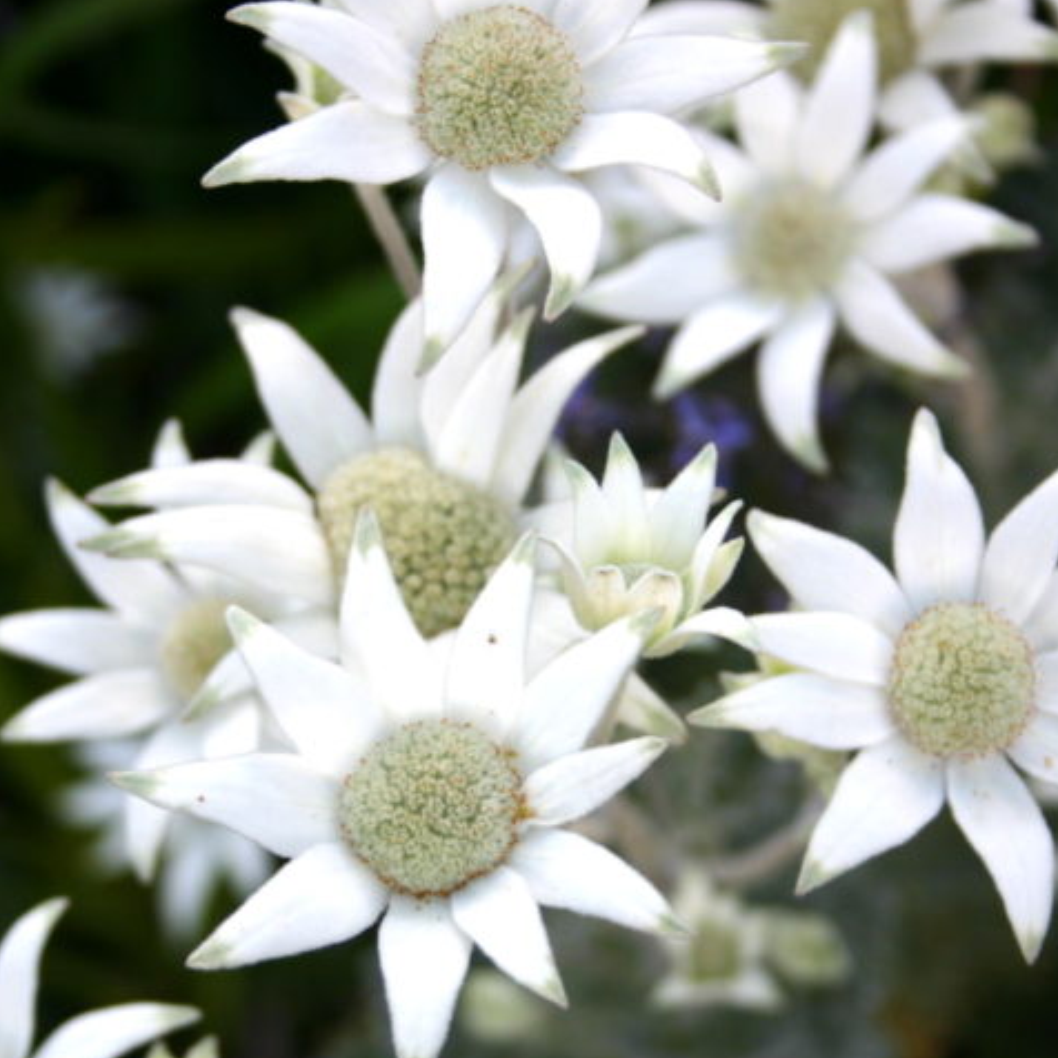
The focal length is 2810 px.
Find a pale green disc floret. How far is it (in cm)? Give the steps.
Location: (421, 530)
Opposite edges: (338, 467), (485, 581)
Span in the image = √((485 - 338)² + (581 - 467)²) = 186 px
Actual span ≈ 2.0 cm
Depth = focal length × actual span / span in the image = 2810 × 2.0 / 186 = 30.2 cm
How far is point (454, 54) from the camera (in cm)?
29.2
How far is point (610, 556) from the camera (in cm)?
28.7
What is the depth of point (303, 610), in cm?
30.5
